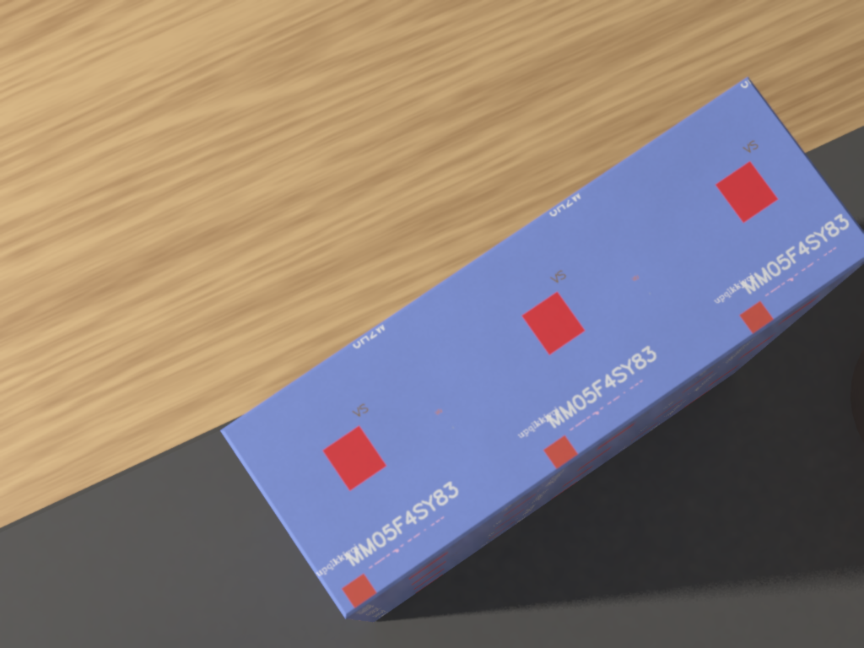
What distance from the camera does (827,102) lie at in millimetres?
1514

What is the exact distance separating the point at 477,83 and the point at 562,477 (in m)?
1.09

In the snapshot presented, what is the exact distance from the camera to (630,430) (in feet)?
1.54

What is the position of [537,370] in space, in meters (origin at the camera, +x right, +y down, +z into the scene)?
(0.026, 0.011, 0.411)

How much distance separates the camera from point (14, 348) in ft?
4.84

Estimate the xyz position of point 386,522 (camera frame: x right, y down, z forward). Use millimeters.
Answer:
(-11, 47, 405)

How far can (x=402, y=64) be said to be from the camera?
1.52m

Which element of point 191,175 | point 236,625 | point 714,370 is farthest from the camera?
point 191,175

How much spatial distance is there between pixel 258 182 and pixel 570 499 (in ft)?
3.06

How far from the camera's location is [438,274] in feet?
4.88

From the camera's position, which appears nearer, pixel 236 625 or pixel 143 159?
pixel 236 625

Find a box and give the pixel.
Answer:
(548, 353)

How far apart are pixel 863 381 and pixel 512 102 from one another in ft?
3.10

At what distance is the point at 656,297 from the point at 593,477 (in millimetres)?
206

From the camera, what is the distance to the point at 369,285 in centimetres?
148.5

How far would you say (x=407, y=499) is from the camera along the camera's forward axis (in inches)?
15.97

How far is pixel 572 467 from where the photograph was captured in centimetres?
44.5
